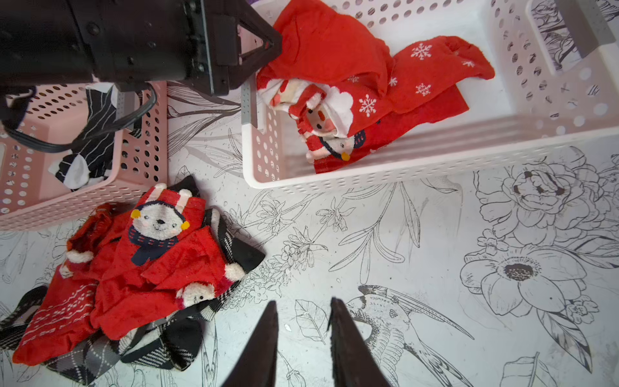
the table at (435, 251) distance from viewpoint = 23 centimetres
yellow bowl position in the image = not in this picture
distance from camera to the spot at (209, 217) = 28 centimetres
